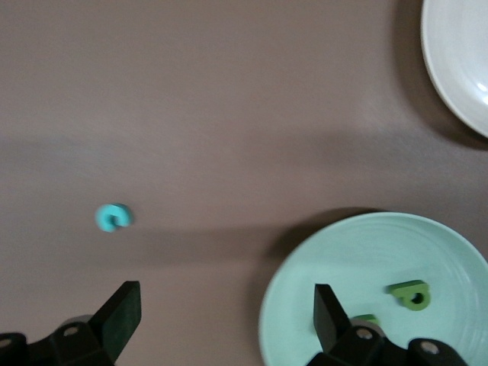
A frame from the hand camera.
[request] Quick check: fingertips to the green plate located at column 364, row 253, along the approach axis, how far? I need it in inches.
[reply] 3.5 inches
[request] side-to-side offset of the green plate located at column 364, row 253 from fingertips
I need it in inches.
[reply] right by 4.4 inches
